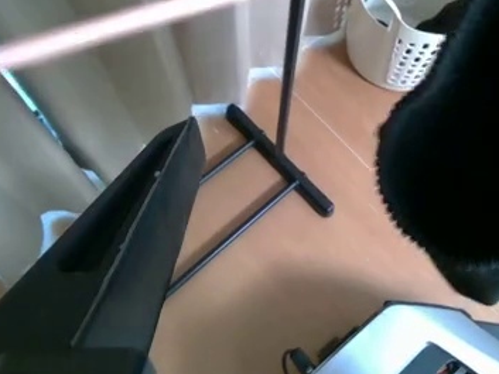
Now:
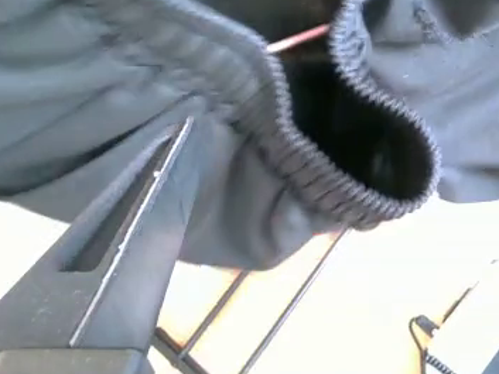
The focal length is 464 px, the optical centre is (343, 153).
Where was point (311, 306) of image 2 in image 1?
[169, 316]
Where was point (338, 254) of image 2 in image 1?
[215, 262]
